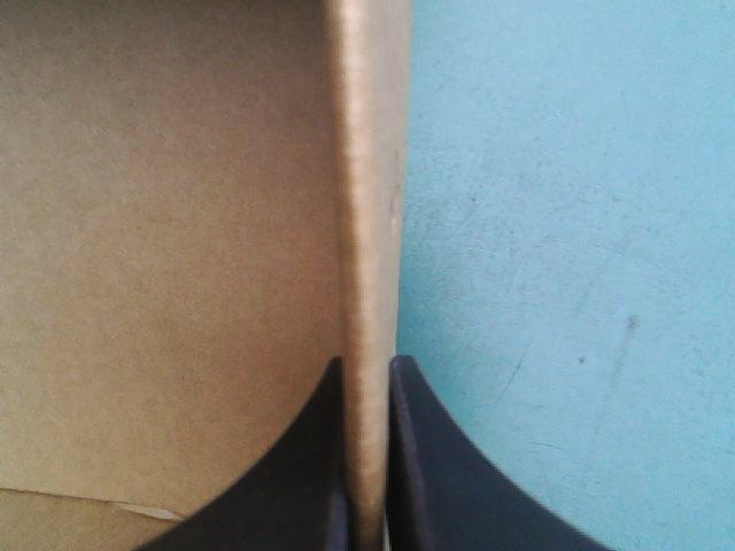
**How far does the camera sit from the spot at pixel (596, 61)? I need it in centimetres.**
36.9 centimetres.

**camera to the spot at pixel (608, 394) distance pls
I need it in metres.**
0.338 metres.

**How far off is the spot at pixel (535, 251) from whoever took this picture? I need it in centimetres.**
I'd estimate 35.4 centimetres.

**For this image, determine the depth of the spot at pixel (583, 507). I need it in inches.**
13.0 inches, roughly.

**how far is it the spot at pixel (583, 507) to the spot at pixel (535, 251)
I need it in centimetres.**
Approximately 15.1 centimetres.

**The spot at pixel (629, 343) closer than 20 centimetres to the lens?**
No

